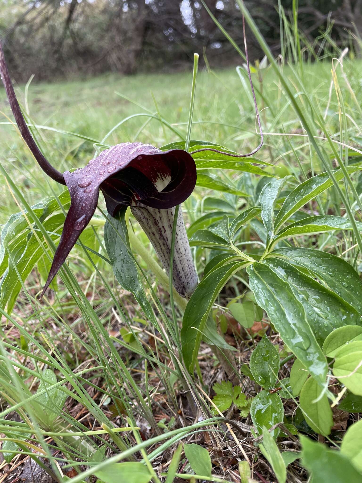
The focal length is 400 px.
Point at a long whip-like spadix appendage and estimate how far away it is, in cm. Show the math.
Position in the image: (255, 106)
Edges: (238, 157), (244, 16)
Size in the image = √((244 − 238)² + (157 − 16)²) = 141 px
Real size ≈ 9.9 cm
Depth = focal length × real size ÷ size in the image = 400 × 9.9 ÷ 141 = 28.1 cm
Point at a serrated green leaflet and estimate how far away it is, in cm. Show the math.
Position in the image: (287, 317)
Edges: (254, 263), (324, 379)
Size in the image = √((324 − 254)² + (379 − 263)²) = 135 px
Real size ≈ 8.8 cm
Depth = focal length × real size ÷ size in the image = 400 × 8.8 ÷ 135 = 26.1 cm
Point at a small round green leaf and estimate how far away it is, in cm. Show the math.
Position in the image: (316, 407)
Edges: (307, 380), (326, 435)
Size in the image = √((326 − 307)² + (435 − 380)²) = 58 px
Real size ≈ 3.8 cm
Depth = focal length × real size ÷ size in the image = 400 × 3.8 ÷ 58 = 26.2 cm
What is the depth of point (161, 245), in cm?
32.9
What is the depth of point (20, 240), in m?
0.329
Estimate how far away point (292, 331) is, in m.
0.249
